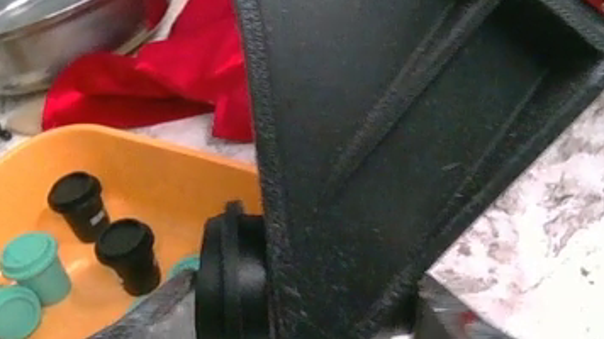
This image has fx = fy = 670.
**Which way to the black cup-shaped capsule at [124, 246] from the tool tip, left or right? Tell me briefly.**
I'm going with left.

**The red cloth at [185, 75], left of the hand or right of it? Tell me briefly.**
Left, as far as I can tell.

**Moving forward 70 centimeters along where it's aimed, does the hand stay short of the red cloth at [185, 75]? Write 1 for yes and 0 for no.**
0

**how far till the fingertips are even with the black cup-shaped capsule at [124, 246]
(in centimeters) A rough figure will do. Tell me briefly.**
Still 15 centimeters.

